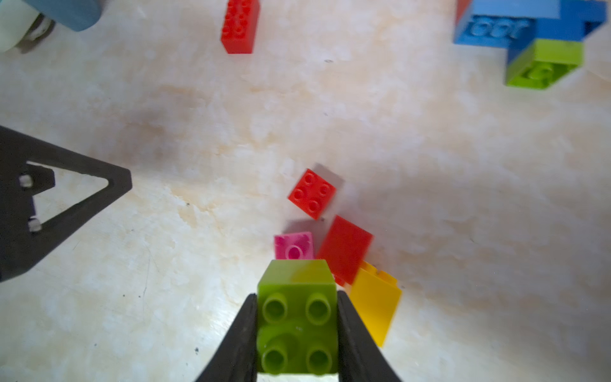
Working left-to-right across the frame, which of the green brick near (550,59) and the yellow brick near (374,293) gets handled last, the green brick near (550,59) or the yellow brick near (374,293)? the green brick
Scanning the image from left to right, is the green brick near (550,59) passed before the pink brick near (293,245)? no
